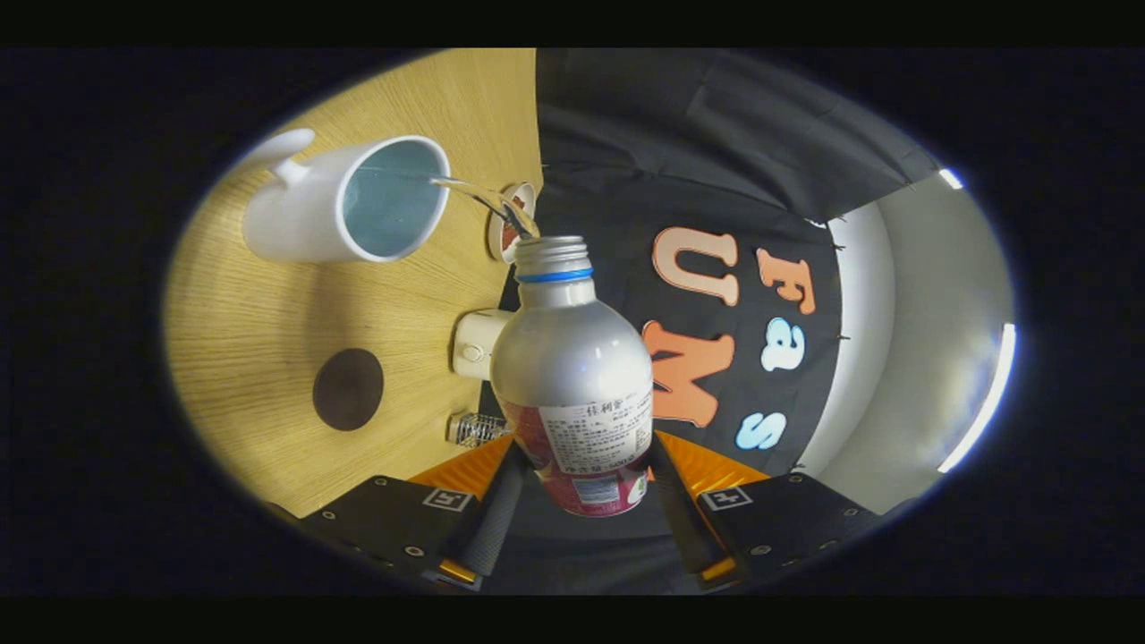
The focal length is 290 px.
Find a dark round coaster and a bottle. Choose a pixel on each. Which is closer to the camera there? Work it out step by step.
Dark round coaster: pixel (351, 381), depth ~ 22.1 cm
Bottle: pixel (570, 369), depth ~ 9.5 cm
Comparison: 9.5 < 22.1
Closer: bottle
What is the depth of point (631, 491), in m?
0.126
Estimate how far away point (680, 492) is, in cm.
8.8
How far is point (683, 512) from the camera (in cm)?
7.9
